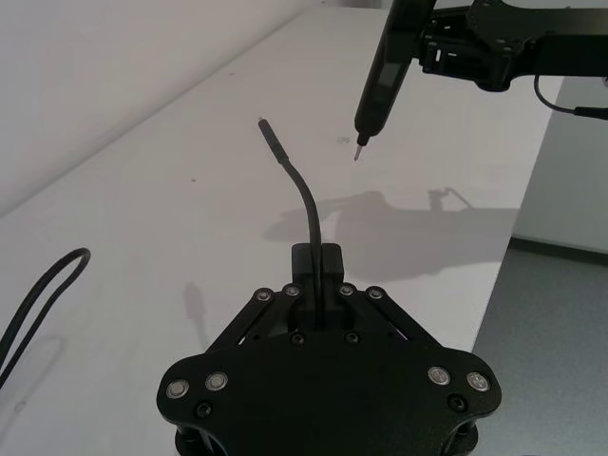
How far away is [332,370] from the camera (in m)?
0.107

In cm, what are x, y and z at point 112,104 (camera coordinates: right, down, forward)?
(-30.0, -19.8, 58.4)

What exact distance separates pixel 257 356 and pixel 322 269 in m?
0.059

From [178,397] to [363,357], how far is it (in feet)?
0.174

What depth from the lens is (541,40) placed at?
8.83 inches

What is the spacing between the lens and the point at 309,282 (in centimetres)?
15.8

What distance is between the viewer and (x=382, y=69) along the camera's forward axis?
10.12 inches

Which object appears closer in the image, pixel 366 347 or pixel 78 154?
pixel 366 347

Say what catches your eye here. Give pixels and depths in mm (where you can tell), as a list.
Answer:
- grey floor (560, 361)
- black cable (311, 221)
- pointed black probe (382, 66): 256 mm

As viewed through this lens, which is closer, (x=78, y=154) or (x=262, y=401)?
(x=262, y=401)

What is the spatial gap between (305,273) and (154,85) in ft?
1.999

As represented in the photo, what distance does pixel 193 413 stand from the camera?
9.6 cm

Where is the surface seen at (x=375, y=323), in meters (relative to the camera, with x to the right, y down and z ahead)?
(0.027, 0.035, 0.140)

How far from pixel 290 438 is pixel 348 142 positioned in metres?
0.409

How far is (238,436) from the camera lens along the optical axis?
0.296 ft

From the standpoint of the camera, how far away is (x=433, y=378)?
0.104 m

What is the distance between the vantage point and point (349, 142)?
46.0cm

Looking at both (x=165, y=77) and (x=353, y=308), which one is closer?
(x=353, y=308)
